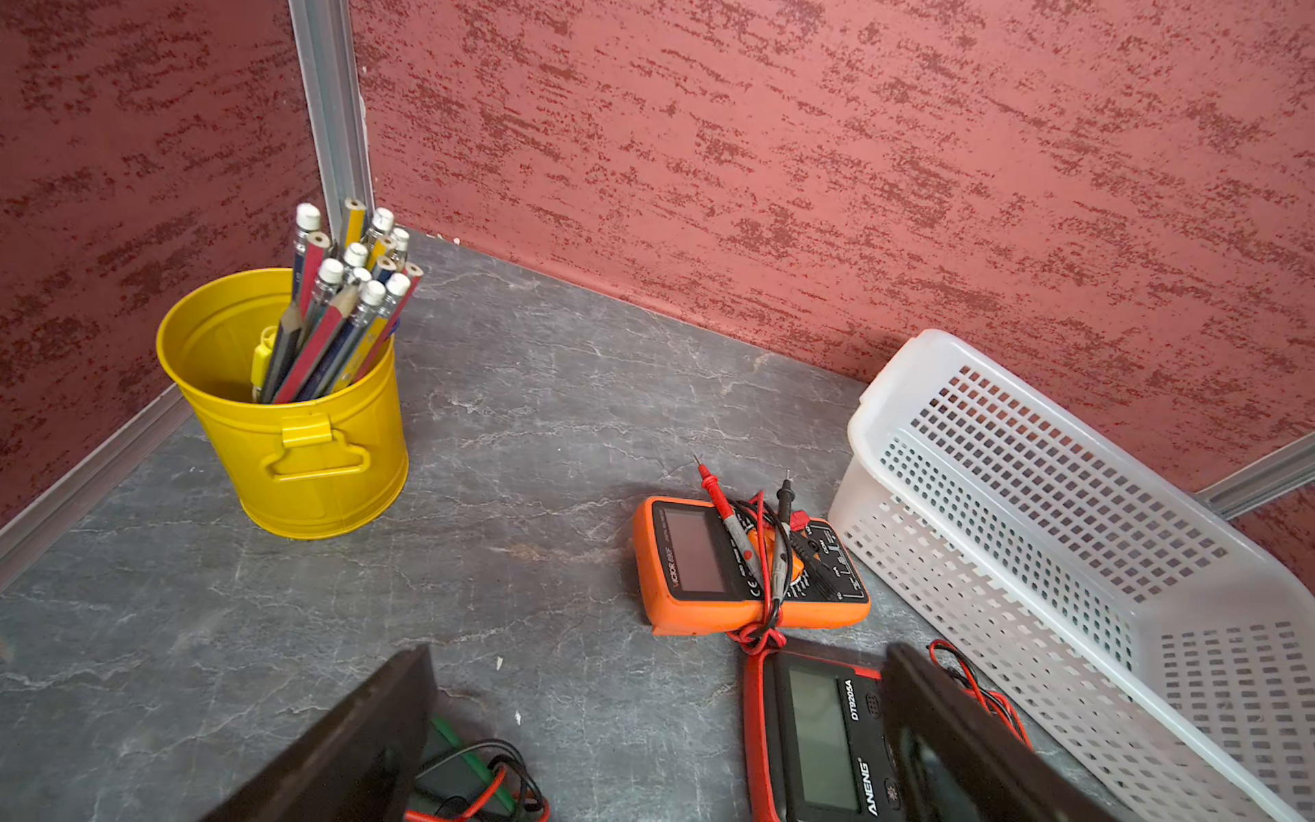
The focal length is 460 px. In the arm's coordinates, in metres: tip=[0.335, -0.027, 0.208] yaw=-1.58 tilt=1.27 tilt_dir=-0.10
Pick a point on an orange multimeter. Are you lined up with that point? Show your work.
Orange multimeter: pixel (700, 586)
Where the gripper would land if lowered straight down: (541, 796)
Offset right in the picture ≈ 0.077 m
Offset up in the picture ≈ 0.095 m
Picture right, in the arm's axes = (cos(yaw), sin(yaw)) = (cos(-1.58), sin(-1.58)) = (-0.009, -1.000)
Picture up, in the arm's axes = (-sin(yaw), cos(yaw)) = (1.000, -0.009)
Move = offset right × picture right + offset up × picture up = 0.077 × (-0.009, -1.000) + 0.095 × (1.000, -0.009) = (0.094, -0.078) m
New position = tip + move = (0.335, -0.027) + (0.094, -0.078) = (0.429, -0.105) m
Distance to move = √(0.094² + (-0.078)²) = 0.122 m
Lined up (within 0.02 m)? 0.122 ≥ 0.02, so no
